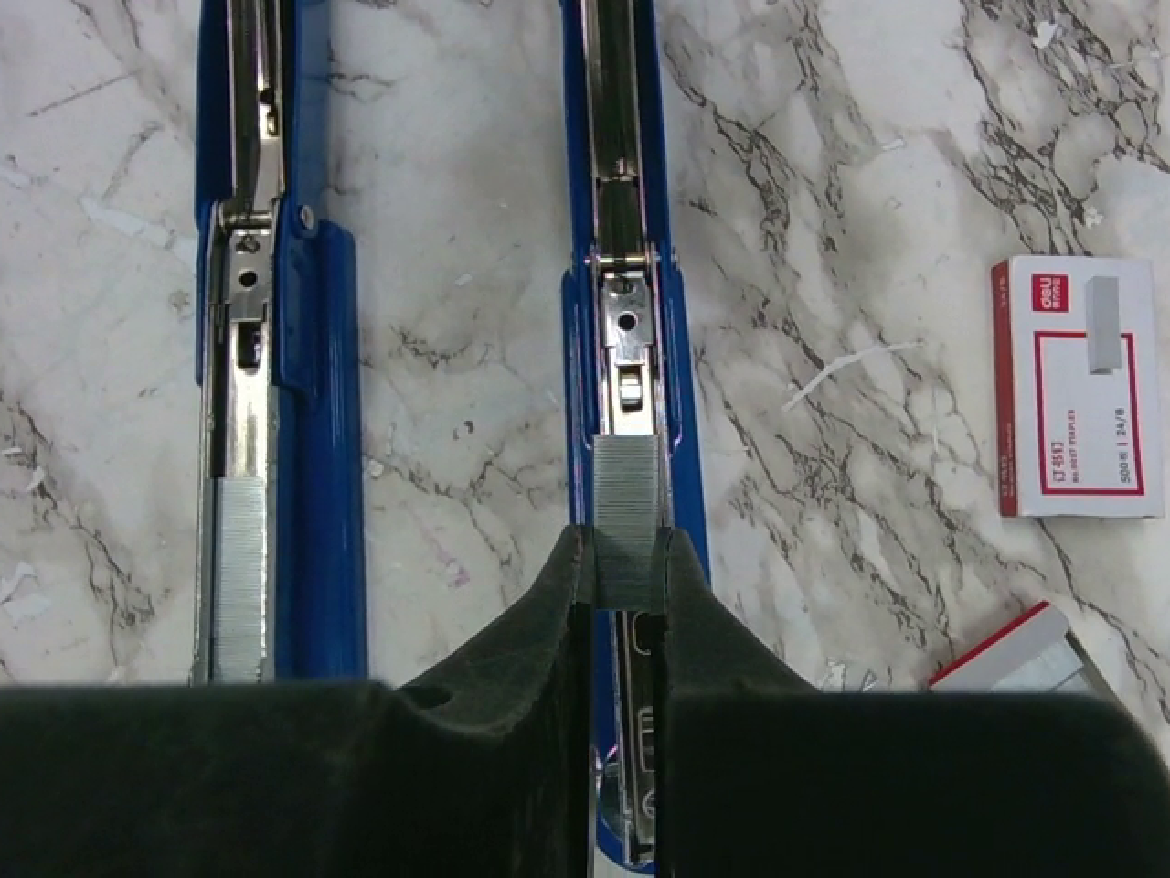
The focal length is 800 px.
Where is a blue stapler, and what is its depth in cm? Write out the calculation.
Pixel: (280, 513)
Edges: (198, 341), (355, 341)
Apparent span = 355 - 198 = 157 px
Actual span ≈ 3.6 cm
Depth = focal length * actual span / apparent span = 800 * 3.6 / 157 = 18.3 cm
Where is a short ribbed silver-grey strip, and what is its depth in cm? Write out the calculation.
Pixel: (624, 485)
Edges: (595, 523), (659, 523)
Apparent span = 659 - 595 = 64 px
Actual span ≈ 1.2 cm
Depth = focal length * actual span / apparent span = 800 * 1.2 / 64 = 15.0 cm
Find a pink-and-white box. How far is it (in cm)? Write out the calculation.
Pixel: (1077, 385)
Edges: (1074, 257), (1082, 514)
Apparent span = sqrt((1082 - 1074)^2 + (514 - 257)^2) = 257 px
Actual span ≈ 6.7 cm
Depth = focal length * actual span / apparent span = 800 * 6.7 / 257 = 20.9 cm
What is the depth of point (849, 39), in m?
0.22
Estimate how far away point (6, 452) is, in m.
0.20
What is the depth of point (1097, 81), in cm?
22.5
